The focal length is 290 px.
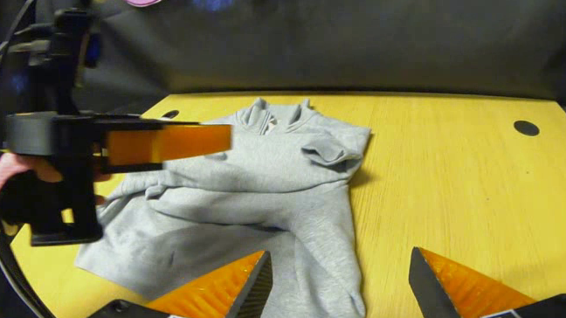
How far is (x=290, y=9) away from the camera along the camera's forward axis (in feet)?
1.731

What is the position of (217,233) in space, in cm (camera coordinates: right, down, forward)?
(-8.9, 11.2, 35.5)

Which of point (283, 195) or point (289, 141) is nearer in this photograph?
point (283, 195)

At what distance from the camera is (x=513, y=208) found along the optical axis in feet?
0.884

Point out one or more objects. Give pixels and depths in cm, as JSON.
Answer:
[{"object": "sweatshirt", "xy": [277, 202], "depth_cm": 35.8}]

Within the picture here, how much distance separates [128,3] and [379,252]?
0.888m

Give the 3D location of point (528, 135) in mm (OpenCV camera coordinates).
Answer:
(440, -40, 364)

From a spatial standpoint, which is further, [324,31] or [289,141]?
[324,31]

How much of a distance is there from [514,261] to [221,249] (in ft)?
1.152

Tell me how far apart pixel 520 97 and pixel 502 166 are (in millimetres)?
307

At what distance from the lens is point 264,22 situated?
1.852 ft

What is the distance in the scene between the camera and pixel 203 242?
1.136 feet

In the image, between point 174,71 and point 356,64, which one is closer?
point 356,64

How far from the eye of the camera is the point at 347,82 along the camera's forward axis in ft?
1.963

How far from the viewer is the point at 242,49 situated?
0.628 metres

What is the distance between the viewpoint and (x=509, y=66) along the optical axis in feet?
1.408

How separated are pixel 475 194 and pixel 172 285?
0.415m

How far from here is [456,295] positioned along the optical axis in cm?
8.5
